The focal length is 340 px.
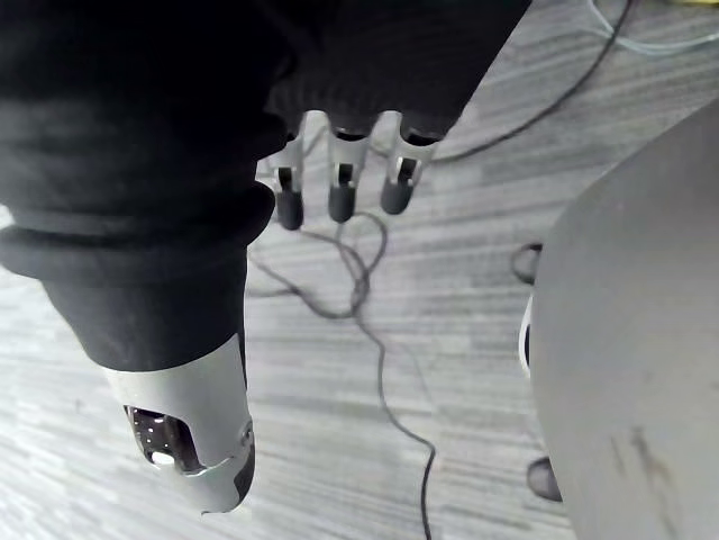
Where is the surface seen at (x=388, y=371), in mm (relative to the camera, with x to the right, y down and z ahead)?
(78, 182, 686)

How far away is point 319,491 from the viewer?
0.750 m

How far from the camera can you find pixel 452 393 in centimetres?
62.5

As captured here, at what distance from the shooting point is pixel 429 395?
0.645 meters

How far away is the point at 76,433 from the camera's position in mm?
1260

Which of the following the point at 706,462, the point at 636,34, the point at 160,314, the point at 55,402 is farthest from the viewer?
the point at 55,402

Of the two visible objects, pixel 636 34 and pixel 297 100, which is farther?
pixel 636 34

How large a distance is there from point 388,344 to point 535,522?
380 mm

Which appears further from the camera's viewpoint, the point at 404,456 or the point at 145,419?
the point at 404,456

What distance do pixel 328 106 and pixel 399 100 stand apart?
0.016 metres

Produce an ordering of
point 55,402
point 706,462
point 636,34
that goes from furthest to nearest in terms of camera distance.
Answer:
point 55,402, point 636,34, point 706,462

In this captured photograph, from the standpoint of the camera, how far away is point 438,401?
63.6 cm

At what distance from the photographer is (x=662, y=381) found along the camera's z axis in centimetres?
14.5

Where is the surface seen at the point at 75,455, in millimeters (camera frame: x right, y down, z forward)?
(-1023, 649, 1260)

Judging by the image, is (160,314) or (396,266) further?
(396,266)

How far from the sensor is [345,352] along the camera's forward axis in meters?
0.734

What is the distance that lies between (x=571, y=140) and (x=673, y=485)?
0.561 metres

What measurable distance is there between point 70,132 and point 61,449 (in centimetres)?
180.7

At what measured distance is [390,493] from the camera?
0.672 m

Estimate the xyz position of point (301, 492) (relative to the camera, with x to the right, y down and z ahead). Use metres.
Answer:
(-0.109, 0.479, 0.771)

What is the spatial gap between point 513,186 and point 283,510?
0.848 metres

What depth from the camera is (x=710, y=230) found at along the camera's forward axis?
14.4 centimetres

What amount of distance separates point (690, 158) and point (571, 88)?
48.6cm
